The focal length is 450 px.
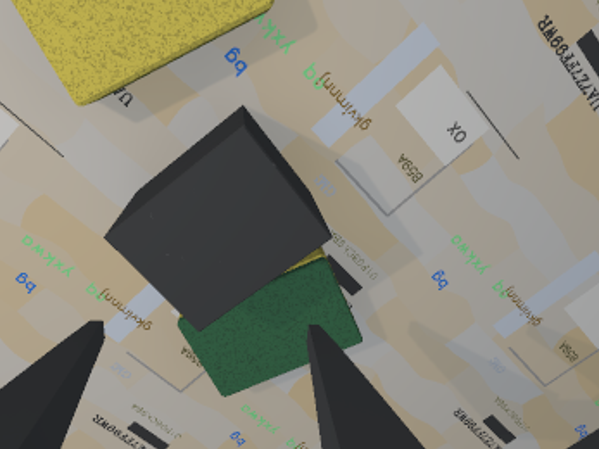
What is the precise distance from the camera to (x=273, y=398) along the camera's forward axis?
1.024 ft

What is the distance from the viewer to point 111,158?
23.9cm

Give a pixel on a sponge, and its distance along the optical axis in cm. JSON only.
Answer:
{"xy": [273, 327], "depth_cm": 26.3}

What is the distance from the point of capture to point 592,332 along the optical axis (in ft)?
1.058

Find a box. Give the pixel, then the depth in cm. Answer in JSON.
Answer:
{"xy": [220, 221], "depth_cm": 18.8}

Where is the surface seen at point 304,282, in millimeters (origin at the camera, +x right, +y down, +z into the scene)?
(2, 32, 254)

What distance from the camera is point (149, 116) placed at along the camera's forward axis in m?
0.234

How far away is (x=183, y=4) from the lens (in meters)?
0.192

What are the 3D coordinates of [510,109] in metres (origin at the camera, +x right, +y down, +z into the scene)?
(0.114, -0.063, 0.258)

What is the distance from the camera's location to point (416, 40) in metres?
0.239

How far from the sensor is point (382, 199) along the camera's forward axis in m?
0.268

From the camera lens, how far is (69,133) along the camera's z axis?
0.232 m
